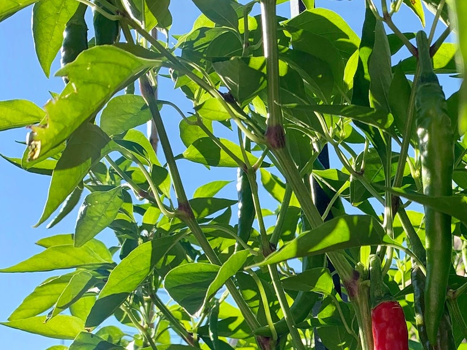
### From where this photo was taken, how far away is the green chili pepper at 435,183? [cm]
Depth: 48.3cm.

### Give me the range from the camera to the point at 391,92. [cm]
Around 52.8cm.

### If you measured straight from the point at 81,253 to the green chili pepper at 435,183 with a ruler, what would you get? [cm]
About 22.8cm, straight-line.

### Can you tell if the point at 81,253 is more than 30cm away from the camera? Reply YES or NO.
YES

